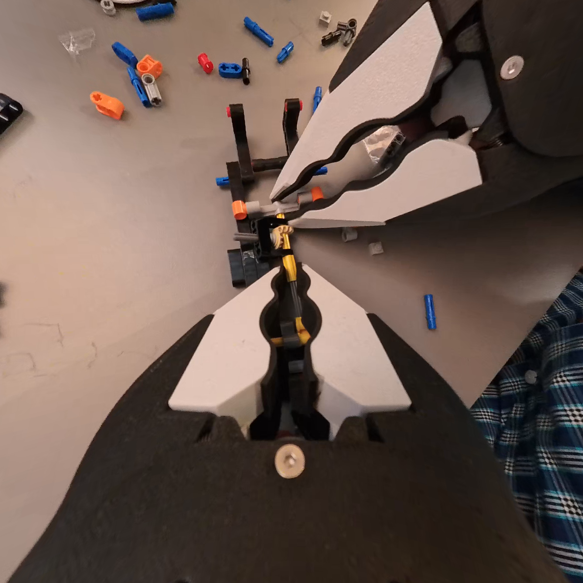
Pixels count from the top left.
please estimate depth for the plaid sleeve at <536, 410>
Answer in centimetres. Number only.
16.0

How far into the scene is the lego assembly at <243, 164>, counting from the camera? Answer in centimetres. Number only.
15.5

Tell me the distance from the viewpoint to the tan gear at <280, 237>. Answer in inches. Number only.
5.7

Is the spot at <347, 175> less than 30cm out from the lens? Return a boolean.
true

